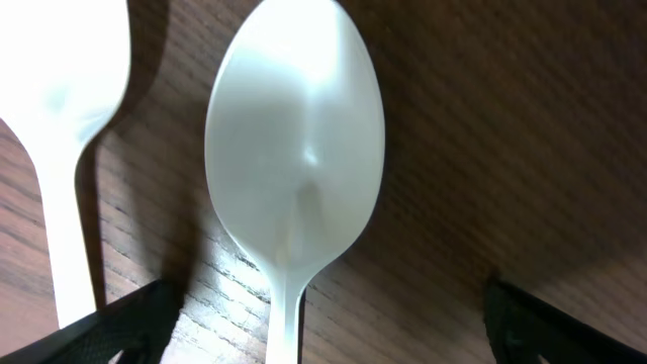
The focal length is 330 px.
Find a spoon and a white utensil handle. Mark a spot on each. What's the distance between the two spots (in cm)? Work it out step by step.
Spoon: at (295, 132), depth ≈ 7.6 cm
White utensil handle: at (55, 171), depth ≈ 8.0 cm
Difference in the image plane ≈ 6.1 cm
Depth difference = 8.0 - 7.6 = 0.4 cm
Distance = √(difference in the image plane² + depth difference²) = √(6.1² + 0.4²) = 6.1 cm
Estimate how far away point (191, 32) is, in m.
0.071
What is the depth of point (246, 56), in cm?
7.0
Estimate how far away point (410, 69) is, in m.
0.074
